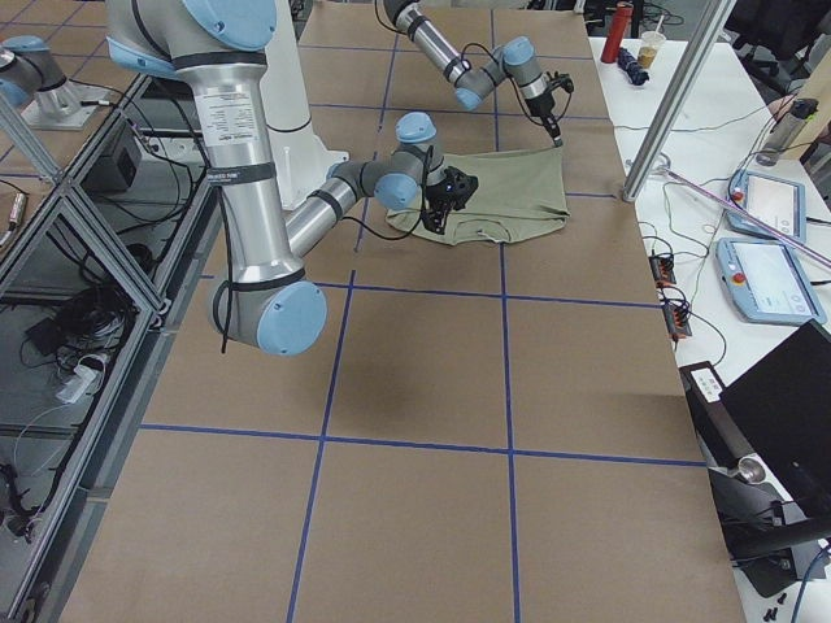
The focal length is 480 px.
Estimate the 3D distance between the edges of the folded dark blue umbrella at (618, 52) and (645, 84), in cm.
21.2
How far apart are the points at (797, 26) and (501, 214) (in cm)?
278.3
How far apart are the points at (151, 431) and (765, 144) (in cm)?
209.7
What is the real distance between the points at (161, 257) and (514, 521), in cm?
199.4
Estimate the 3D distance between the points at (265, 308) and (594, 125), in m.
1.413
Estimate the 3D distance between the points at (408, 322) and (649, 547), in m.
0.679
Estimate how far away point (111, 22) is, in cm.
63.7
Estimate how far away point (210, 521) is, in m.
0.929
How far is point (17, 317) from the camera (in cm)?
205.7
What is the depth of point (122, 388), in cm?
191.9
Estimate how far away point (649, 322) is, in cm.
118.8
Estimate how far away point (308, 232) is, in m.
0.908
